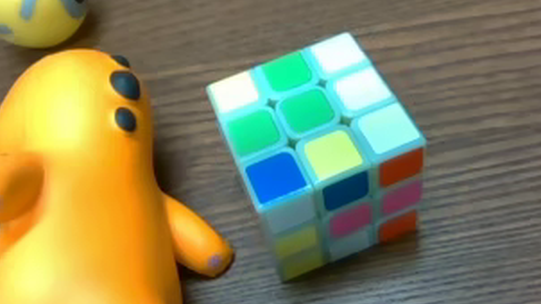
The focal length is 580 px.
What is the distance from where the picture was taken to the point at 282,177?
0.583 ft

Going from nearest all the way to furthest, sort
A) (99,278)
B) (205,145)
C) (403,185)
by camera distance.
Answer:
(99,278) → (403,185) → (205,145)

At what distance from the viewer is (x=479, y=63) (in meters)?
0.263

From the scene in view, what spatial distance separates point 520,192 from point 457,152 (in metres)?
0.028

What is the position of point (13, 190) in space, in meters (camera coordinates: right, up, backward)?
(-0.076, -0.011, -0.168)

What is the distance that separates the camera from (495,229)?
0.713 ft

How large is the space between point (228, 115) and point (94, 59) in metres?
0.064

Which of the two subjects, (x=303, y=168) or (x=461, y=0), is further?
(x=461, y=0)

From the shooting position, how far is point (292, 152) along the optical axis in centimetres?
18.2

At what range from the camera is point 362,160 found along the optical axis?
0.581ft

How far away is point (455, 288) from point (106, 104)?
140mm

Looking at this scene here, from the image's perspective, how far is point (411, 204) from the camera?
20.4 cm

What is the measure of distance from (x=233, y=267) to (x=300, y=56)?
0.084 meters

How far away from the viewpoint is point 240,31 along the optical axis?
30.1cm

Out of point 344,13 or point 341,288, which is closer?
point 341,288

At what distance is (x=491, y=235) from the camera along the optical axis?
217 mm

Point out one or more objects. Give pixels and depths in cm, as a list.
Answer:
- colour cube (323, 152): 18.1 cm

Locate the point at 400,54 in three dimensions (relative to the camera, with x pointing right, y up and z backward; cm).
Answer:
(6.0, 4.6, -27.4)
